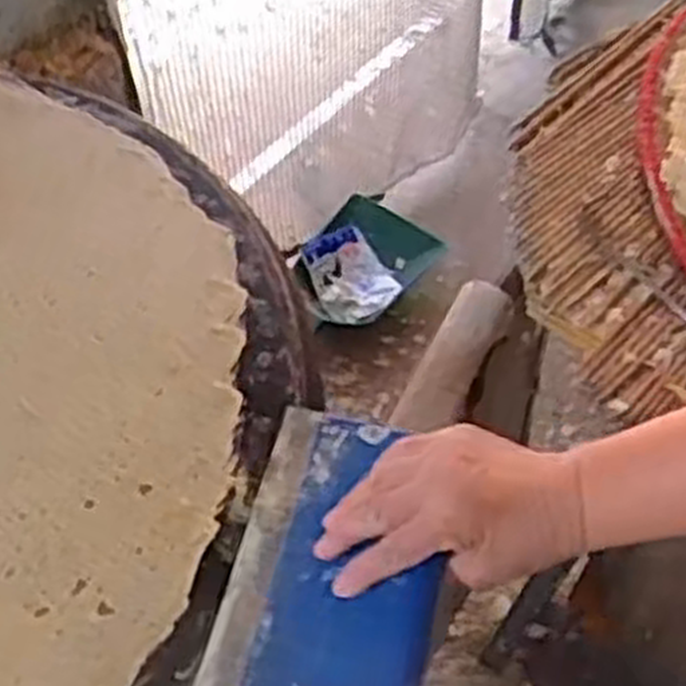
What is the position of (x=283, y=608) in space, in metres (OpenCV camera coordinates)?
(-0.031, 0.139, 0.567)

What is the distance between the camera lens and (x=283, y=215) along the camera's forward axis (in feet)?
5.322

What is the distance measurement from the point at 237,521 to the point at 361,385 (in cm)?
90.5

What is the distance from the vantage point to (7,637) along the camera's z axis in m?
0.573

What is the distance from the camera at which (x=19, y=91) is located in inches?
31.71

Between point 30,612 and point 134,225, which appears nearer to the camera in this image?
point 30,612

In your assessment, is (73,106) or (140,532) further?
(73,106)

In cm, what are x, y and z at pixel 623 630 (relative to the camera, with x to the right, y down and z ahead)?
(29.0, 29.5, 110.5)

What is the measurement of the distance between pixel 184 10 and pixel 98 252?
0.638 metres

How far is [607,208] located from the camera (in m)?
0.845

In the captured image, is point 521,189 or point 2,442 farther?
point 521,189

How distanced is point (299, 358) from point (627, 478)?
0.238 metres

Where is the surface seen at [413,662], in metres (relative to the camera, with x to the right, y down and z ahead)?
(0.034, 0.152, 0.516)

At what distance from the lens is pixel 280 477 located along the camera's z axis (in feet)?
2.061

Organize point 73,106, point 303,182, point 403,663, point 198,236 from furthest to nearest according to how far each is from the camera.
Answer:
point 303,182
point 73,106
point 198,236
point 403,663

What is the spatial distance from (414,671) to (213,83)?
3.290ft

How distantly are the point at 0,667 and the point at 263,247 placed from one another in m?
0.315

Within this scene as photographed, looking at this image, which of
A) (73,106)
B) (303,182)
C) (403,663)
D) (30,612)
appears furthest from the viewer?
(303,182)

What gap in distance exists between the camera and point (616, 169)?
0.870 metres

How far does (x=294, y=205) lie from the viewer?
1.627m

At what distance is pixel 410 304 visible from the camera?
1.587 metres

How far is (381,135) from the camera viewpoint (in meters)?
1.665

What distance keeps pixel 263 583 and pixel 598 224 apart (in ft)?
1.374
